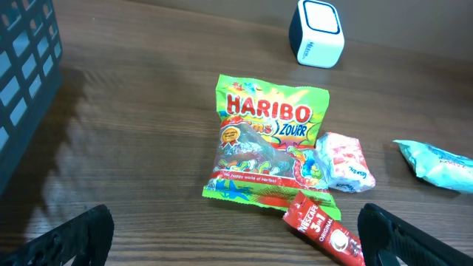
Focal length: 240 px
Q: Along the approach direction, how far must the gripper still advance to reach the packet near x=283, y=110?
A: Roughly 204 mm.
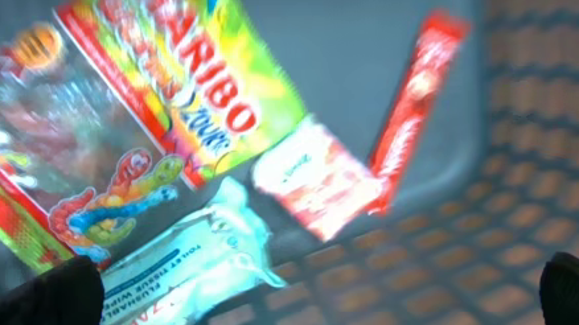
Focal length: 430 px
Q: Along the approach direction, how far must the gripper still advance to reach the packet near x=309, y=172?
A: Roughly 181 mm.
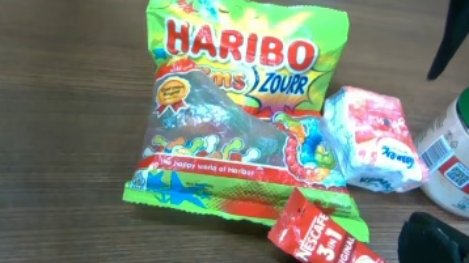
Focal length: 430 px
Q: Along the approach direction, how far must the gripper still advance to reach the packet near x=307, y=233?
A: Roughly 99 mm.
